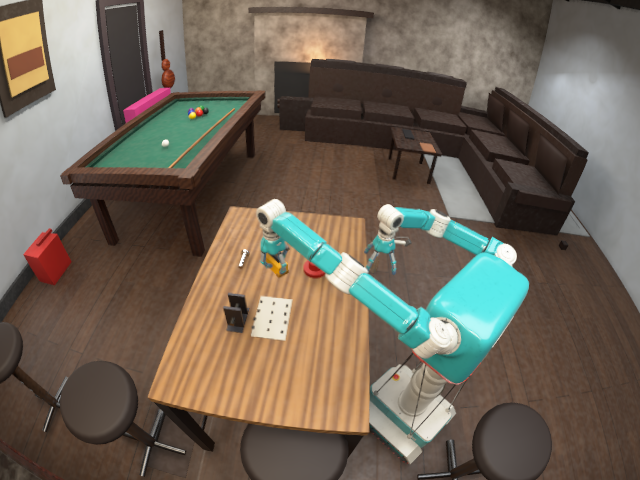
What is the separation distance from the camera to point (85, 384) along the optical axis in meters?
1.03

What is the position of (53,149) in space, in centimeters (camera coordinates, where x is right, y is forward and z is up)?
(-274.4, 247.4, 93.2)

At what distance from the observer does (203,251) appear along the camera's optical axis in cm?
273.2

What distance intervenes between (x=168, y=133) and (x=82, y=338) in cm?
204.5

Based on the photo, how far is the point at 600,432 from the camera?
57.96 inches

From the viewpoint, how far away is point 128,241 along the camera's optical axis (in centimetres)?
278.6

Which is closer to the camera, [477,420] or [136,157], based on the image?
[477,420]

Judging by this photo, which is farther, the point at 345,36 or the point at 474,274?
the point at 345,36

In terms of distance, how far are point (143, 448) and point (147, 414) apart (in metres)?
0.23

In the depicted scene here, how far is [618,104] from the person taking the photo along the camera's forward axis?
266.1cm

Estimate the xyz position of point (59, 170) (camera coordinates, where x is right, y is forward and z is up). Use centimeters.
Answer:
(-275.9, 262.3, 73.6)

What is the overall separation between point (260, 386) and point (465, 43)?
18.971 feet

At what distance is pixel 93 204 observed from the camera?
7.909 feet

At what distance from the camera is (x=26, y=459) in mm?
888

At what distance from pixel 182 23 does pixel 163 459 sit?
6132 mm

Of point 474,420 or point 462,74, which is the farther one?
point 462,74

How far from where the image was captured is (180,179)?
6.702 feet

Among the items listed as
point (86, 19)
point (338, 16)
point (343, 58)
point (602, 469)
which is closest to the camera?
point (602, 469)

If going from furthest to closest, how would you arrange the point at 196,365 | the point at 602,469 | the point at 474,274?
the point at 602,469 → the point at 196,365 → the point at 474,274

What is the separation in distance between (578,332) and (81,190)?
448.3 centimetres

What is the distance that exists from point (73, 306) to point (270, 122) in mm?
4159

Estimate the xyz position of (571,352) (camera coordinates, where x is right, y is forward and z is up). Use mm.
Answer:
(2108, 2046, -943)

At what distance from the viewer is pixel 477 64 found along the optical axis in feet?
15.25
